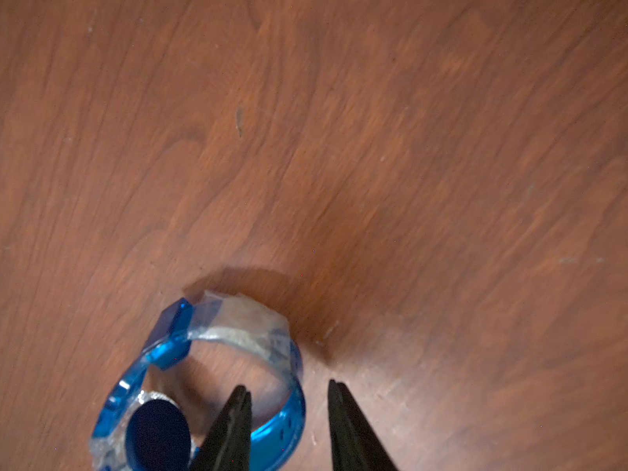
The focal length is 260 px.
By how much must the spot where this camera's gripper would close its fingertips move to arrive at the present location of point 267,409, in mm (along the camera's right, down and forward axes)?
(-13, 18, 17)

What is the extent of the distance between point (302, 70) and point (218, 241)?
0.214ft

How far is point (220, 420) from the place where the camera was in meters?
0.07

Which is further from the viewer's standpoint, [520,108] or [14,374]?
[14,374]

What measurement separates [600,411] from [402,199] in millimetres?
105

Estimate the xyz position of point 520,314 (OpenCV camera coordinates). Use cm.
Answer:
(7.4, 2.7, 10.1)

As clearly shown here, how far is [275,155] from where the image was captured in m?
0.10

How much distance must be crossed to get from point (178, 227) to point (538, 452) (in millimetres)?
165

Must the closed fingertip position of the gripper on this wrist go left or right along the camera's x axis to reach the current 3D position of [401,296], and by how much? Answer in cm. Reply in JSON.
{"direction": "right", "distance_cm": 4.0}

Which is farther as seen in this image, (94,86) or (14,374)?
(14,374)

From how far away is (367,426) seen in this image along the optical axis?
0.07 metres

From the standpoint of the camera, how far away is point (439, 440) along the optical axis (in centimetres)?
11.1

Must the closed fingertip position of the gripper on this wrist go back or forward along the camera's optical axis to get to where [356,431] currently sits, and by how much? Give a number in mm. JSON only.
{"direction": "back", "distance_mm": 26}

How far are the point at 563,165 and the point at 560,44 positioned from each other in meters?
0.03

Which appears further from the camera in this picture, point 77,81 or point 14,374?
point 14,374

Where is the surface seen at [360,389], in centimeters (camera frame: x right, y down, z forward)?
(1.9, 5.8, 10.8)

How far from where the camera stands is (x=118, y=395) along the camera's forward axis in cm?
8.0

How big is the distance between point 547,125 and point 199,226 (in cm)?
12.3

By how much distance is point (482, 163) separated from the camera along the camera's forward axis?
0.306 ft

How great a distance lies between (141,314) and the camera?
0.11 meters

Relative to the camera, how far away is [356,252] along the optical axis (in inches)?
3.91

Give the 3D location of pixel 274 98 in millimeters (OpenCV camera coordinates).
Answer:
(-14, -45, 92)

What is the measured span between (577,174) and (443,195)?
4.1 cm

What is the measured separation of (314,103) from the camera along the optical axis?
0.09 meters

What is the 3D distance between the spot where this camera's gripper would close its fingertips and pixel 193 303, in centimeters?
5.1
